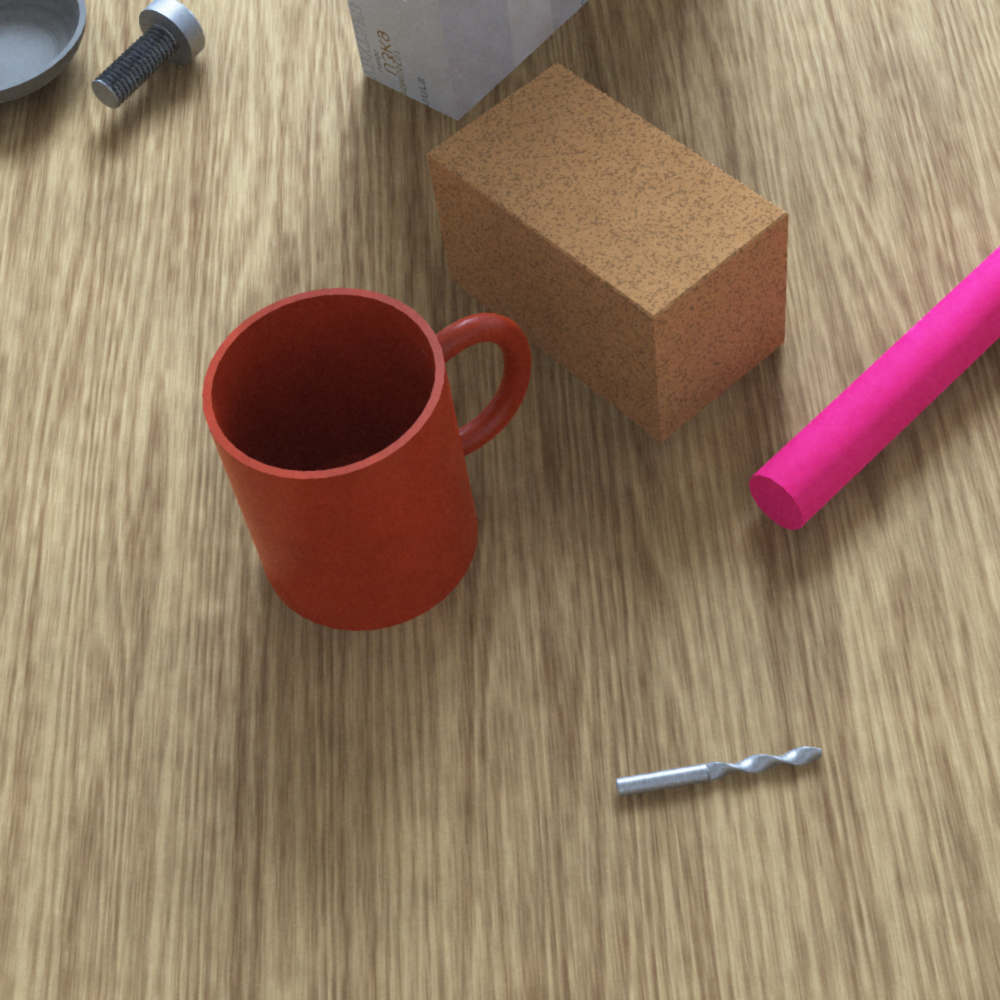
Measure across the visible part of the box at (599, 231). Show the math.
Physical size ~ 14.3 cm
Edges: (465, 127), (763, 358)
Apparent size = sqrt((763 - 465)**2 + (358 - 127)**2) = 377 px
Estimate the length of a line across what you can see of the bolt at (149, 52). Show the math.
Physical size ~ 5.7 cm
Edges: (101, 101), (190, 12)
Apparent size = sqrt((190 - 101)**2 + (101 - 12)**2) = 126 px
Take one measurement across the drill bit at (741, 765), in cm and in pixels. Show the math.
Physical size ~ 6.8 cm
Edges: (616, 787), (821, 752)
Apparent size = sqrt((821 - 616)**2 + (787 - 752)**2) = 208 px
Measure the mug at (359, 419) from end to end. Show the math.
Physical size ~ 12.0 cm
Edges: (322, 624), (382, 294)
Apparent size = sqrt((382 - 322)**2 + (624 - 294)**2) = 335 px
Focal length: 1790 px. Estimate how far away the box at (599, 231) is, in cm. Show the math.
Depth = focal length * physical size / apparent size = 1790 * 14.3 / 377 = 67.9 cm
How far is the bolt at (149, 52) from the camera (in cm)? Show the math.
Depth = focal length * physical size / apparent size = 1790 * 5.7 / 126 = 81.0 cm
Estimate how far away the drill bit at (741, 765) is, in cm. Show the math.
Depth = focal length * physical size / apparent size = 1790 * 6.8 / 208 = 58.5 cm
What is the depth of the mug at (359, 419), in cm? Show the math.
Depth = focal length * physical size / apparent size = 1790 * 12.0 / 335 = 64.1 cm
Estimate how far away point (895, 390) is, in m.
0.643
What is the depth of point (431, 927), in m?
0.570
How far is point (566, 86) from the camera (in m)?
0.685
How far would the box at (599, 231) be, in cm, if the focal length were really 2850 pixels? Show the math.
Depth = focal length * physical size / apparent size = 2850 * 14.3 / 377 = 108.1 cm
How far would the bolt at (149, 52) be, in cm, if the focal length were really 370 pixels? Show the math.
Depth = focal length * physical size / apparent size = 370 * 5.7 / 126 = 16.7 cm
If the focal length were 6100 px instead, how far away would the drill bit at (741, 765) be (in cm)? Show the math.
Depth = focal length * physical size / apparent size = 6100 * 6.8 / 208 = 199.4 cm
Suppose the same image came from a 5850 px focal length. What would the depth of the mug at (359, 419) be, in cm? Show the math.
Depth = focal length * physical size / apparent size = 5850 * 12.0 / 335 = 209.6 cm
